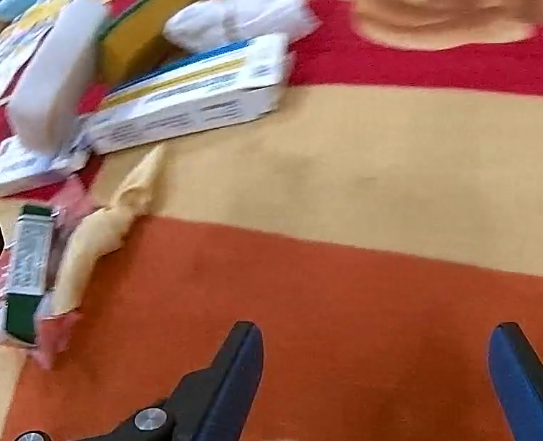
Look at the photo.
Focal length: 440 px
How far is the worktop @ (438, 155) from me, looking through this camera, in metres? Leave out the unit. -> 0.167
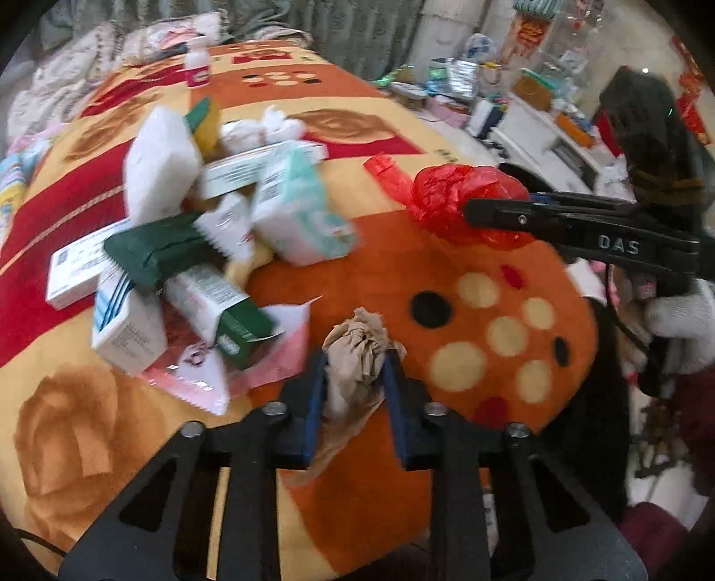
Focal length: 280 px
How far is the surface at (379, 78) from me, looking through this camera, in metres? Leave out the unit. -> 1.917
